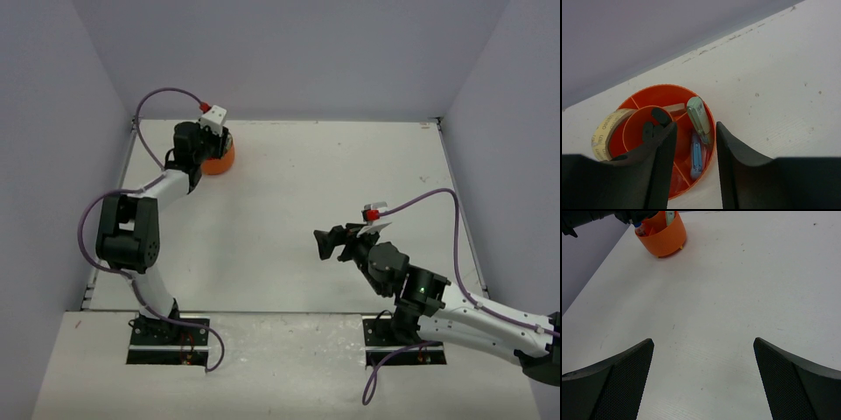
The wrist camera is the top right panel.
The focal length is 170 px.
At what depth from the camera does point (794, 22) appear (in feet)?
1.200

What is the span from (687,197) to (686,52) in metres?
0.291

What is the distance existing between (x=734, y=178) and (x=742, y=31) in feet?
1.217

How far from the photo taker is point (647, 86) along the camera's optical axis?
0.359 metres

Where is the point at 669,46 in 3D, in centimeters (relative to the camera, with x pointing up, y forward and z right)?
(13.3, 38.1, -7.9)

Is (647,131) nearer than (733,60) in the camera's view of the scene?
Yes

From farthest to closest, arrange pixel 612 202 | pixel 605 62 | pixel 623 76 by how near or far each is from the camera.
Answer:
pixel 623 76 → pixel 605 62 → pixel 612 202

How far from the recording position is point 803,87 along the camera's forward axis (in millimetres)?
305

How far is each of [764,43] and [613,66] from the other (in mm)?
327

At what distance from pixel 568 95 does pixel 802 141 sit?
47.9cm

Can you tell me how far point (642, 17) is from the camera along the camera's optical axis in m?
0.300

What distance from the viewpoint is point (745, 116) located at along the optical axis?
0.984 ft

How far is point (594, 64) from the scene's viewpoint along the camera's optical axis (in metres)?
0.339

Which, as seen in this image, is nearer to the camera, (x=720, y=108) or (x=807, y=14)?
(x=720, y=108)

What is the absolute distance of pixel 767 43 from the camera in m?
0.355

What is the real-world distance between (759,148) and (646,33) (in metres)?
0.297

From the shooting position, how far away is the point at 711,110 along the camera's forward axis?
1.034 feet

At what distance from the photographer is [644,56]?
14.74 inches

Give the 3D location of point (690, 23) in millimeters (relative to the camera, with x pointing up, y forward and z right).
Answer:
(171, 353, -30)

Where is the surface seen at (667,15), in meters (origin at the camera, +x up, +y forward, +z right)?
(0.170, 0.317, -0.069)

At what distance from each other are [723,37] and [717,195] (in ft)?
1.053

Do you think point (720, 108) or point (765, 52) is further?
point (765, 52)

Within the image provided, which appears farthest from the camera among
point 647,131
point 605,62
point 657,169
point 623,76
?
point 623,76
